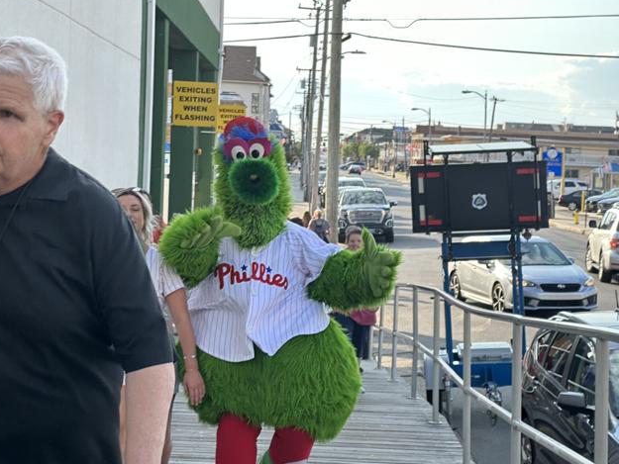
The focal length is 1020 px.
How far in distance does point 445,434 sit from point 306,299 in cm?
347

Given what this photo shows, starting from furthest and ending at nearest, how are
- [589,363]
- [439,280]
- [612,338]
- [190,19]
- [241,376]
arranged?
[439,280] > [190,19] > [589,363] > [241,376] > [612,338]

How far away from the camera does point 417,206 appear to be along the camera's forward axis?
11.2m

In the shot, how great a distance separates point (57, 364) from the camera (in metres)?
2.34

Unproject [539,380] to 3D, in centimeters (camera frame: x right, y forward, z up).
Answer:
(167, 741, -108)

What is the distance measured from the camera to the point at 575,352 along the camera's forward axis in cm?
701

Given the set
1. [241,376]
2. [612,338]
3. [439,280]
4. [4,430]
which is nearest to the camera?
[4,430]

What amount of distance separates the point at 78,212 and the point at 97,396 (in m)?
0.44

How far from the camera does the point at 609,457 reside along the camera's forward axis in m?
5.61

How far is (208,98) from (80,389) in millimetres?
12132

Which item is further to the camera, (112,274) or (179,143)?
(179,143)

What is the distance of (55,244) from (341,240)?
33863mm

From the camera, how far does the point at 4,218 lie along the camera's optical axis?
7.70 feet

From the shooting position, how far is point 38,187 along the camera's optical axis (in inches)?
93.3

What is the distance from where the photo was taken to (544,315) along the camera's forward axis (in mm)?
18845

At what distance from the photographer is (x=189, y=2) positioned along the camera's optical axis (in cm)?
1547

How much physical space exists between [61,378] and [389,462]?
4.71 m

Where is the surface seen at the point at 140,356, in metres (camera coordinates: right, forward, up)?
(-0.40, 2.38, -0.29)

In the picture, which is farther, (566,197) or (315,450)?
(566,197)

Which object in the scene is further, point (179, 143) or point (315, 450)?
point (179, 143)

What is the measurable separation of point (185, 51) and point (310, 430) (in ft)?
45.3

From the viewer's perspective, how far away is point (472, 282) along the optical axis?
20791mm

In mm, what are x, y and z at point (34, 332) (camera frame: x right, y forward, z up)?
(-623, 2307, -228)
